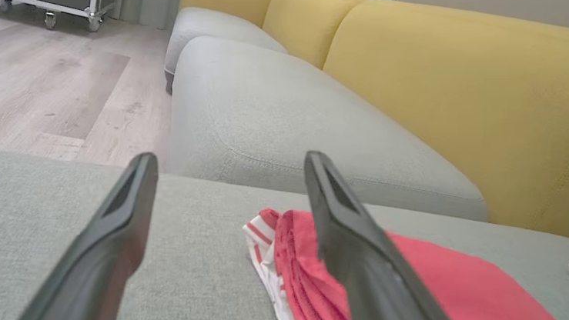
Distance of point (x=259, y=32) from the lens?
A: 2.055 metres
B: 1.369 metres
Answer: A
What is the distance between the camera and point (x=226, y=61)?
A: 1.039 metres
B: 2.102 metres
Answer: A
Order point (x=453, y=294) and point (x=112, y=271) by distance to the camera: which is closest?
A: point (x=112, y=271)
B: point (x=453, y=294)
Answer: A
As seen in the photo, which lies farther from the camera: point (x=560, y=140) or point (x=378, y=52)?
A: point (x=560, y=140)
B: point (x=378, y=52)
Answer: B
